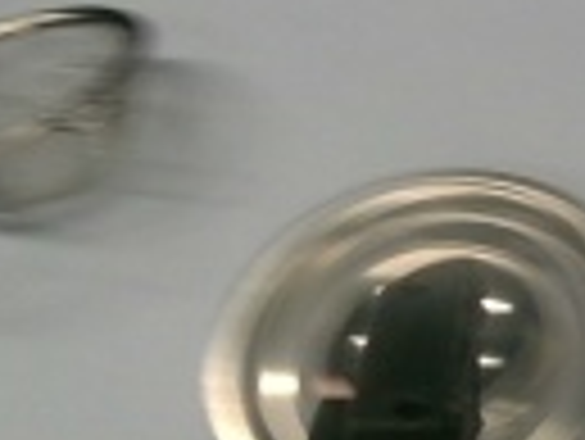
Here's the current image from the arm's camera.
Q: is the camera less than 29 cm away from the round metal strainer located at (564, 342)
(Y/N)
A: Y
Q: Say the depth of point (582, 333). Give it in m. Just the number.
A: 0.161
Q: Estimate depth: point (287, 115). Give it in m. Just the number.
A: 0.245
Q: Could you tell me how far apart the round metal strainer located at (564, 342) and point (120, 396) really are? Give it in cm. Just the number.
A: 8.8
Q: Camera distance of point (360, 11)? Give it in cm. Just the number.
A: 26.6
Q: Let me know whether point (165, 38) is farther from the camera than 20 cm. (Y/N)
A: Y
